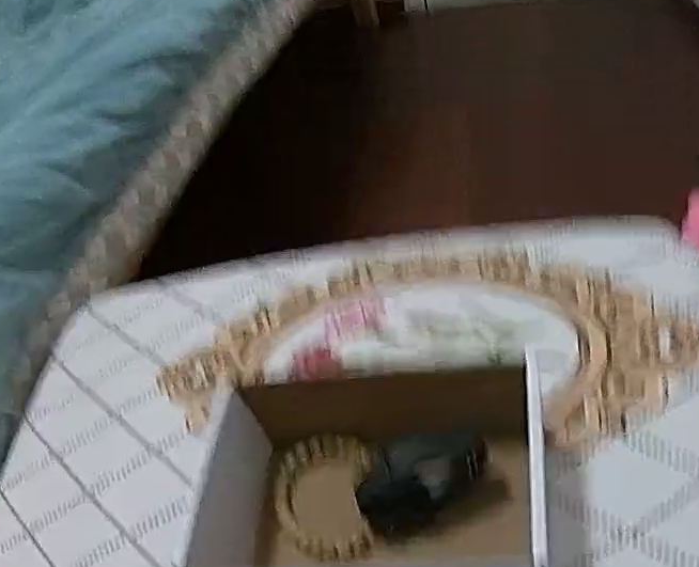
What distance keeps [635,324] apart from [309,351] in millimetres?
231

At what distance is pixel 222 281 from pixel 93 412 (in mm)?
158

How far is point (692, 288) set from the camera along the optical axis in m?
0.422

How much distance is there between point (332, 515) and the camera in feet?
1.214

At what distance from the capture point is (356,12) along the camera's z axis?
90.59 inches

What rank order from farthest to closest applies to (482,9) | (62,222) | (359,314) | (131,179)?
(482,9)
(131,179)
(62,222)
(359,314)

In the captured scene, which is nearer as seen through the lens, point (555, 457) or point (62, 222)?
point (555, 457)

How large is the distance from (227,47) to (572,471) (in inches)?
38.40

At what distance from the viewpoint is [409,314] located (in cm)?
47.9

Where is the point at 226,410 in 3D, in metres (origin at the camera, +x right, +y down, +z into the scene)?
(-0.071, 0.068, 0.365)

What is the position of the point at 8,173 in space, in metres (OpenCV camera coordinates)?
(-0.364, -0.132, 0.624)

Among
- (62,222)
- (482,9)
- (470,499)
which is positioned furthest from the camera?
(482,9)

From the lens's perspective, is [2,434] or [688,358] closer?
[688,358]

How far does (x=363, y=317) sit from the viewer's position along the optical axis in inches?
19.34

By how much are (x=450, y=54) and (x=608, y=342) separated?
171.5cm

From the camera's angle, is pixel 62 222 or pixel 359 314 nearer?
pixel 359 314

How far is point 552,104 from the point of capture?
1.570 m

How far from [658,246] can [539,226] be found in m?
0.761

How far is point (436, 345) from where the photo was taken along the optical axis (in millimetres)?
449

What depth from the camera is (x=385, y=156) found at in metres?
1.548

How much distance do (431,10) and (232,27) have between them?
1.466 m

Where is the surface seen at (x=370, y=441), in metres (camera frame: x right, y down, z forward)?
(0.012, 0.095, 0.394)

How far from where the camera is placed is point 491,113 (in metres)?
1.597
